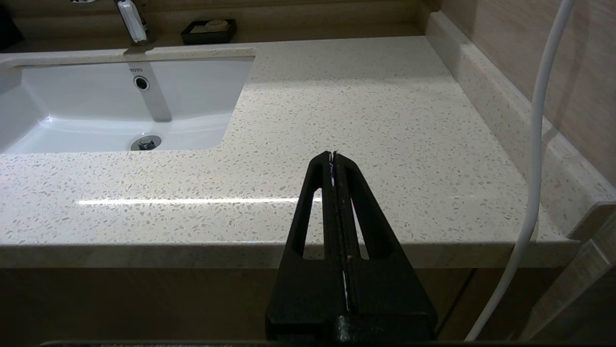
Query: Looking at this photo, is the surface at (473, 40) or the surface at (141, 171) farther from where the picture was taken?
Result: surface at (473, 40)
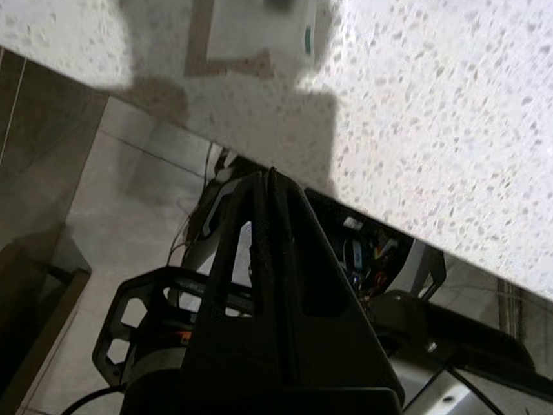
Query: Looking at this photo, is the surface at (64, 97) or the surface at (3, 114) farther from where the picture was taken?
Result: surface at (64, 97)
